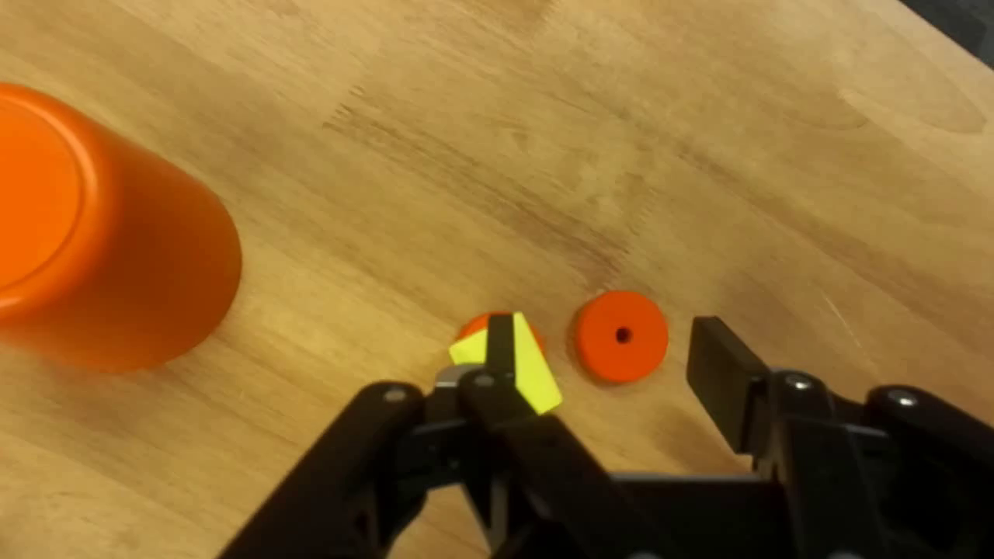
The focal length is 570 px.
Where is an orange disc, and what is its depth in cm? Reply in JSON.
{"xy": [623, 332], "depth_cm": 23.5}
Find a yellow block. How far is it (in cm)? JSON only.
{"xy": [540, 385], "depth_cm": 19.3}
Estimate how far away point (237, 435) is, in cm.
20.6
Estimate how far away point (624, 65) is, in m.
0.26
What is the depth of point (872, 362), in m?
0.27
